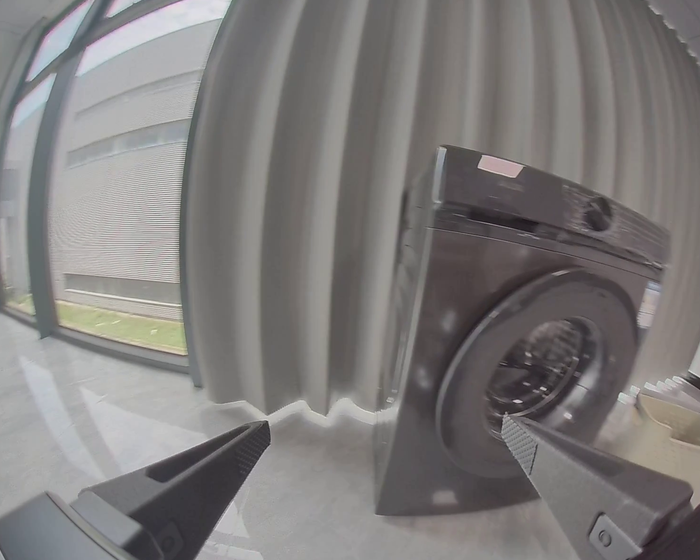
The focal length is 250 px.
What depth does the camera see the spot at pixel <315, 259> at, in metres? The spot at pixel <315, 259> sits about 0.747 m away.
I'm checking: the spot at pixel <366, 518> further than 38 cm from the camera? yes
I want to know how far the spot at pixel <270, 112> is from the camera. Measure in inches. It's 25.1 in away.
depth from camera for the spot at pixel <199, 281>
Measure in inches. The spot at pixel <199, 281> sits about 29.6 in away.
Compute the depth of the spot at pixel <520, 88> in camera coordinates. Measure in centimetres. 61.4 cm, roughly.
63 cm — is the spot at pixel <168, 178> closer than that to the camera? no
